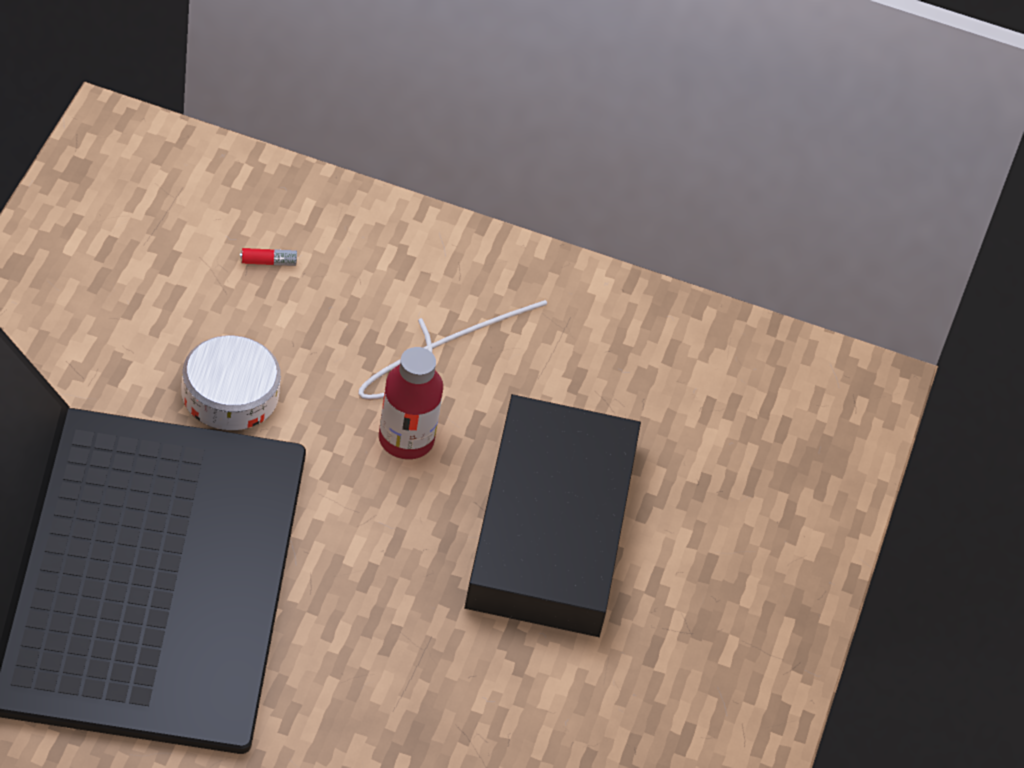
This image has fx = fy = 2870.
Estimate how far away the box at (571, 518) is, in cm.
242.7
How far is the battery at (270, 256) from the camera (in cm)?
261.4
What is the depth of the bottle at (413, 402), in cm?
246.7
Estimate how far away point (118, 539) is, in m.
2.39
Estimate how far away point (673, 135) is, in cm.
295.8
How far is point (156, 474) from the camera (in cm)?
243.6
